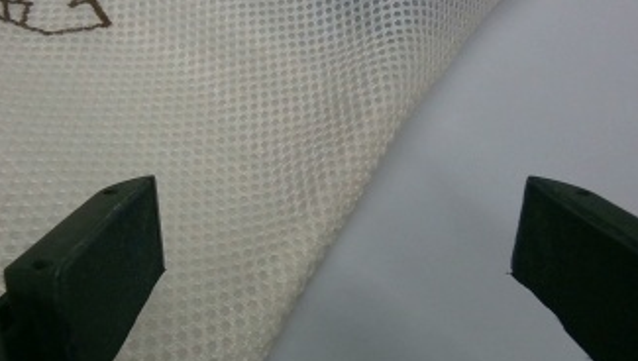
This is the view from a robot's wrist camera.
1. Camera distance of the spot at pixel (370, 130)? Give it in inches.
6.4 in
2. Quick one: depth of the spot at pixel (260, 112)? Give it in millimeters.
166 mm
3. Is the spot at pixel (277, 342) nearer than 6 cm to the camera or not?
no
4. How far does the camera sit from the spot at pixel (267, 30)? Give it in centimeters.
18.1 cm
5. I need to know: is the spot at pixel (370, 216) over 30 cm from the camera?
no
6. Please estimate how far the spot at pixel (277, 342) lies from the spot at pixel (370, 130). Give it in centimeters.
8.1 cm
